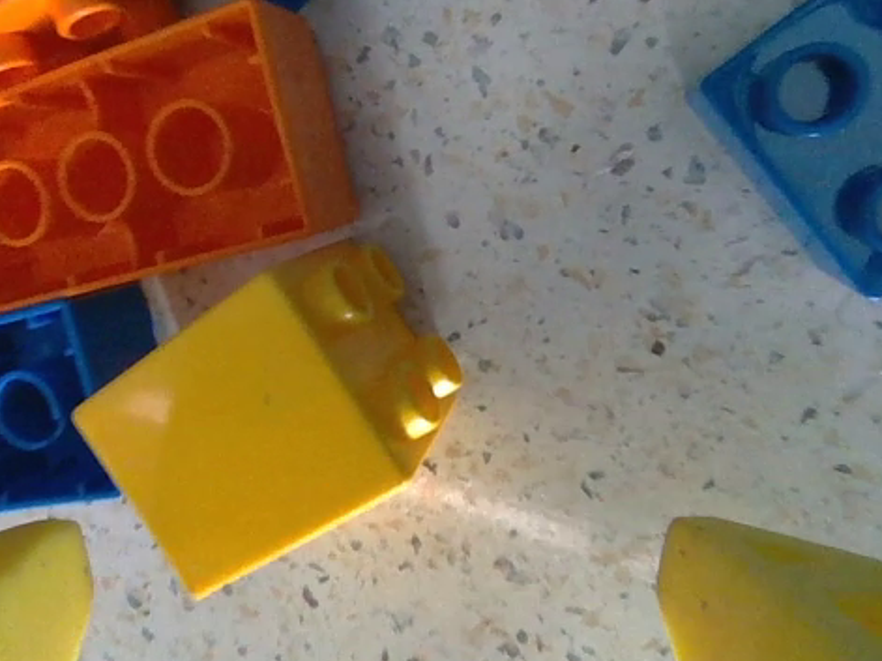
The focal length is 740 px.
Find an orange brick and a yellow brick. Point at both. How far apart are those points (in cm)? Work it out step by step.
Orange brick: at (107, 184), depth ≈ 10.8 cm
Yellow brick: at (266, 427), depth ≈ 9.3 cm
Gap across the image ≈ 4.2 cm
Depth gap = 10.8 - 9.3 = 1.5 cm
Straight-line distance = √(gap across the image² + depth gap²) = √(4.2² + 1.5²) = 4.5 cm
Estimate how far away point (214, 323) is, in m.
0.092
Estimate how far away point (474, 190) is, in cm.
11.1
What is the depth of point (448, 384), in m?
0.107
